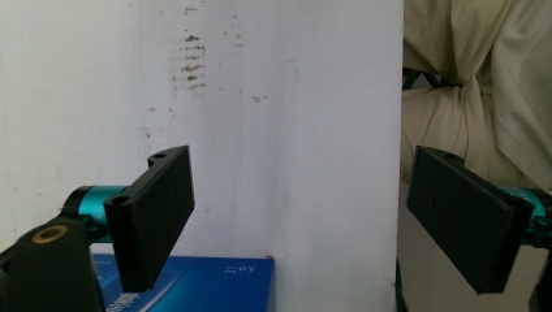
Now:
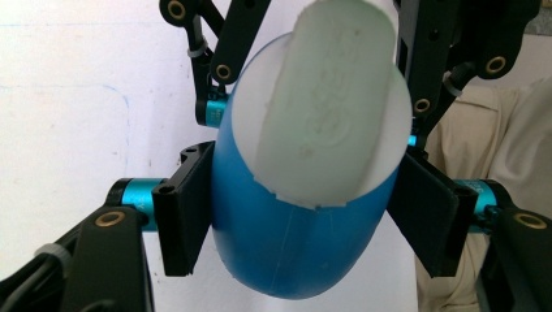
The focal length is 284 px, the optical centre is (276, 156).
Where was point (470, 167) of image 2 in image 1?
[478, 36]
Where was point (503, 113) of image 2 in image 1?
out of view
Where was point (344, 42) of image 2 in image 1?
out of view
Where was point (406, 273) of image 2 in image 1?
[393, 111]
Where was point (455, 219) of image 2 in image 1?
on the gripper
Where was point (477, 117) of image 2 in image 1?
out of view
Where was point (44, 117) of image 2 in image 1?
out of view
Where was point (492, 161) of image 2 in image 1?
[502, 27]
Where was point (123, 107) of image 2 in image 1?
out of view
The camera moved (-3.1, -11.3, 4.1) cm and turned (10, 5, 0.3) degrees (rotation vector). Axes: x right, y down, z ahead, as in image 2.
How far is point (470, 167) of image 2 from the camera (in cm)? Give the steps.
Same point in image 1: (478, 36)
Lens distortion: small
Corrected for the turn = (478, 36) rotated by (-10, -5, -0.3) degrees = (433, 95)
Disparity in y = 95 − 167 = -72 px
Pixels from centre = 95 − 156 = -61 px
Depth = (focal length × move down − pixels from centre × move ahead) ÷ disparity = (284 × (-11.3) − (-61) × 4.1) ÷ (-72) = (-3209.2 − (-250.1)) ÷ (-72) = -2959.1 ÷ (-72) = 41.1 cm
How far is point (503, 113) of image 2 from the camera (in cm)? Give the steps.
Same point in image 1: out of view, so can't triangulate
Depth ≈ 41.0 cm
